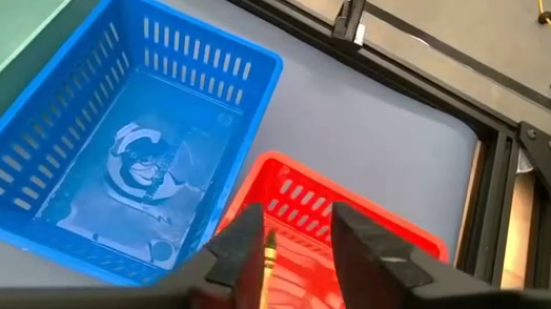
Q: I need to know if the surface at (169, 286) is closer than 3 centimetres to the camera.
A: no
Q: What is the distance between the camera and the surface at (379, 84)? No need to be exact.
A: 30 centimetres
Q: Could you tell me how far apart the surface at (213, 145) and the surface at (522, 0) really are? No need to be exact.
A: 242 centimetres
